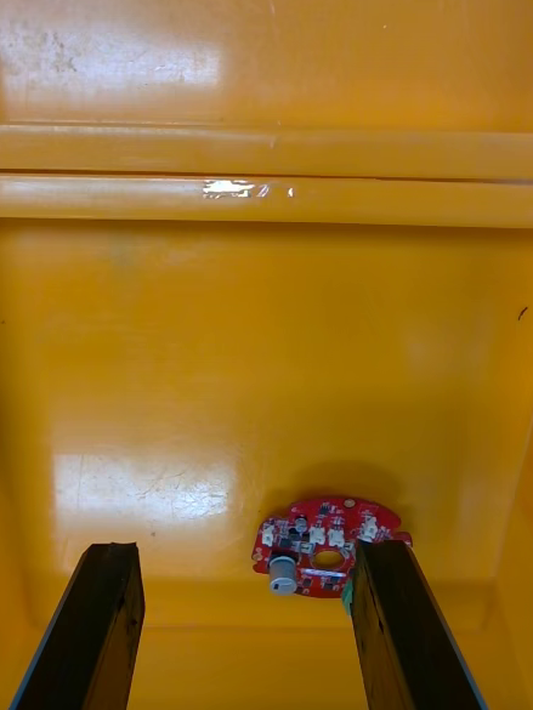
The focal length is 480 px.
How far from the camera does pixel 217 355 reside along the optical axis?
9.93 inches

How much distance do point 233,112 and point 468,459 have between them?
0.740ft

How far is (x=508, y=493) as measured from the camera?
0.290 meters

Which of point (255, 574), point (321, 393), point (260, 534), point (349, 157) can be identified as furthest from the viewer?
point (255, 574)

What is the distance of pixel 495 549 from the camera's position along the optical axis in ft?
1.002

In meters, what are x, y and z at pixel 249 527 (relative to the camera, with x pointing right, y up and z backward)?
(-0.010, -0.104, -0.293)

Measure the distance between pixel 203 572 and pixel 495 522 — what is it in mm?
183

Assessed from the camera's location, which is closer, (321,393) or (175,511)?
(321,393)

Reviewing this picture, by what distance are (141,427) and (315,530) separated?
115 mm

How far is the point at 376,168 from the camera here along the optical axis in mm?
160

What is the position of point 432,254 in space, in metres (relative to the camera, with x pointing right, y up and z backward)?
(0.082, 0.050, -0.236)

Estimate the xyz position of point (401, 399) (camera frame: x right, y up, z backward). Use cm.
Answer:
(7.3, -2.4, -26.5)

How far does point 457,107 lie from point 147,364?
0.195 m

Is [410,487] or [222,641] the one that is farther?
[222,641]

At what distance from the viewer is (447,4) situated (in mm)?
197

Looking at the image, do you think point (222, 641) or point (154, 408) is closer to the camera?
point (154, 408)

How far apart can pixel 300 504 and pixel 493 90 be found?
22.8 cm

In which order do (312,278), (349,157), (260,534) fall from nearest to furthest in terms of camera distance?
(349,157)
(312,278)
(260,534)

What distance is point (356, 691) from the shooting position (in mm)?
298

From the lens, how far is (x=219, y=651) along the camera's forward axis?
0.314m

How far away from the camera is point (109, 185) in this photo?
160 millimetres

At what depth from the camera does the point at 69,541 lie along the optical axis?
0.296 m

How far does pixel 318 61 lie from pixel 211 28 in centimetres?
4.9
